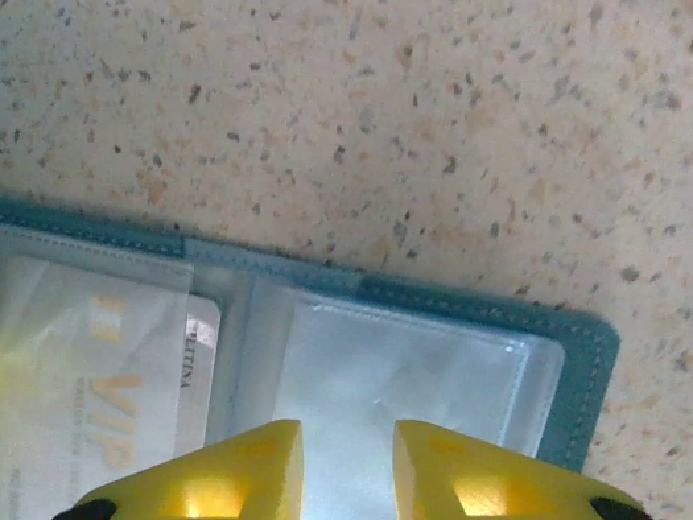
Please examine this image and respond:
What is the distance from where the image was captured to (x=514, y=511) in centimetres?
7.3

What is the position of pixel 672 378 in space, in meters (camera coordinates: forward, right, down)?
(0.118, 0.074, 0.027)

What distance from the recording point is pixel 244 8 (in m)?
0.109

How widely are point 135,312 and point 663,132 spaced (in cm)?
12.7

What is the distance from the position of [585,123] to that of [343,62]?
52mm

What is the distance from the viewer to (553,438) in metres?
0.122

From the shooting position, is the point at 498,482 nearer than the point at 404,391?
Yes

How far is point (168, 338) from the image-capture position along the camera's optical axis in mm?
129

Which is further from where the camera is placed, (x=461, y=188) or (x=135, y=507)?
(x=461, y=188)

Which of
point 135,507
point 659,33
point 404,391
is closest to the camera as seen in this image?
point 135,507

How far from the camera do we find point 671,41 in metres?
0.102

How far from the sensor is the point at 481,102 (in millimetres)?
109

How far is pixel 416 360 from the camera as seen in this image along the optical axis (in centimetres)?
12.2

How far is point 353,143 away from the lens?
114 millimetres

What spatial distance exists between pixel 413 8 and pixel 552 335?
77mm

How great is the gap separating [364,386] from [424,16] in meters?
0.084

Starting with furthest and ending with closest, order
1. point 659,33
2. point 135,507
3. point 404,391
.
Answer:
point 404,391, point 659,33, point 135,507

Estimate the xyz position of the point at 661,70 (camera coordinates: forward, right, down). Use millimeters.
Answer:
(103, 64, -38)

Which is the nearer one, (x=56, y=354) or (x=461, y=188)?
(x=461, y=188)

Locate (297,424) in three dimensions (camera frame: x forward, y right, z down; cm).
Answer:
(8.8, -0.8, 2.8)

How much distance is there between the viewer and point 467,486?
71 millimetres

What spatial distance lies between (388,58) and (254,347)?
0.242 feet
